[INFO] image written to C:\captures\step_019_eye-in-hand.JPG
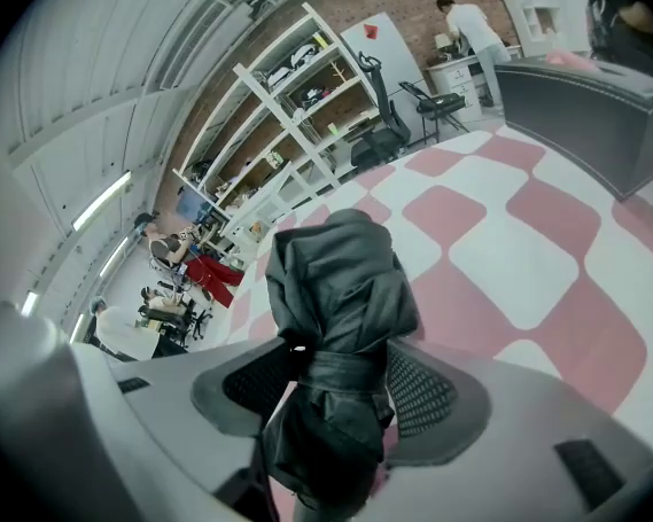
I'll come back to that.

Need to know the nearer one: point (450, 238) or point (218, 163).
point (450, 238)
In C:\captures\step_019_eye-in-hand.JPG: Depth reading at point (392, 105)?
about 1.090 m
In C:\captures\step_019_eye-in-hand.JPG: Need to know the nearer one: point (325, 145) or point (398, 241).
point (398, 241)
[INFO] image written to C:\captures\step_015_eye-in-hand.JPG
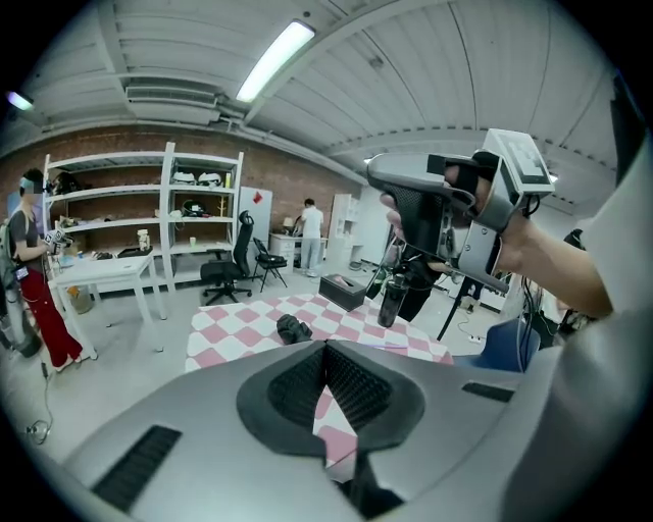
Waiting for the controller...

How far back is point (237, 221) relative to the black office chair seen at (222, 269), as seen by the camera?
about 0.620 m
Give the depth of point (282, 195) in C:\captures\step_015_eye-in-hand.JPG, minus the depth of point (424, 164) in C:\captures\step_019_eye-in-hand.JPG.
2.947 m
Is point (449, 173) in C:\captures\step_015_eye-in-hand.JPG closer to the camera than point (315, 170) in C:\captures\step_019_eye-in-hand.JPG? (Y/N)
Y
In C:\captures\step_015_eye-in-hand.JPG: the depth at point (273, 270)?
about 2.978 m
